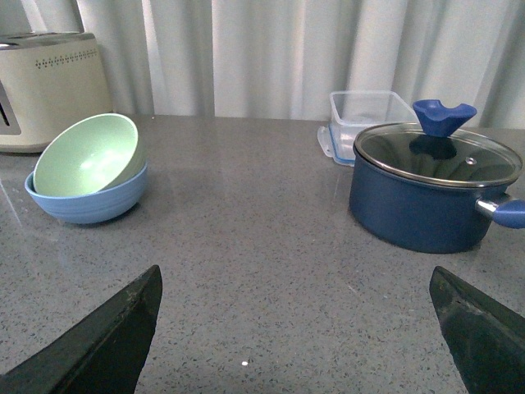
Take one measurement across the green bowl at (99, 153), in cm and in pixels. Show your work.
True size: about 13.5 cm
Edges: (34, 174), (140, 139)
Size in the image = sqrt((140 - 34)^2 + (174 - 139)^2) = 112 px
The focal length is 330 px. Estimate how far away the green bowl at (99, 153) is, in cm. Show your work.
Distance from the camera = focal length * true size / size in the image = 330 * 13.5 / 112 = 39.8 cm
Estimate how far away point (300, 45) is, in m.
0.67
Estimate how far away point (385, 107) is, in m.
0.69
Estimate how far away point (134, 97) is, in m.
0.79
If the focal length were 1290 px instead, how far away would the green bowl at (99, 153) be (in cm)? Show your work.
Distance from the camera = focal length * true size / size in the image = 1290 * 13.5 / 112 = 155.5 cm
